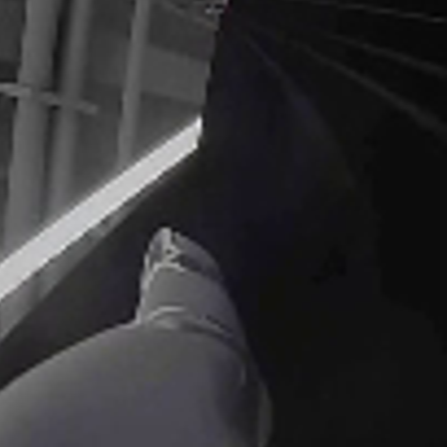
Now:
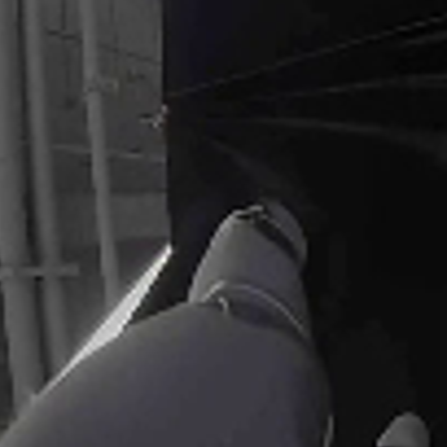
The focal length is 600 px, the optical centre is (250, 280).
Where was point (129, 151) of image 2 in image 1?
[175, 4]
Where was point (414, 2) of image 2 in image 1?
out of view
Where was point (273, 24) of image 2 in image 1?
out of view
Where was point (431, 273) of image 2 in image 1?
out of view
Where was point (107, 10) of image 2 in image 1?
out of view
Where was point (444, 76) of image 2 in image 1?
out of view
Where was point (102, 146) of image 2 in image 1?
out of view
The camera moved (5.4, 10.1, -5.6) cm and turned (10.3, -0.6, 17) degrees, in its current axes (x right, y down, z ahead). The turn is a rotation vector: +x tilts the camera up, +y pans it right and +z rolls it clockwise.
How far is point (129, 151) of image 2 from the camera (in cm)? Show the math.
In image 1: (175, 4)
Lens distortion: too large to triangulate
Estimated depth: about 285.4 cm
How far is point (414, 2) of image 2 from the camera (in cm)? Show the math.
In image 1: out of view, so can't triangulate
Estimated depth: about 117.0 cm
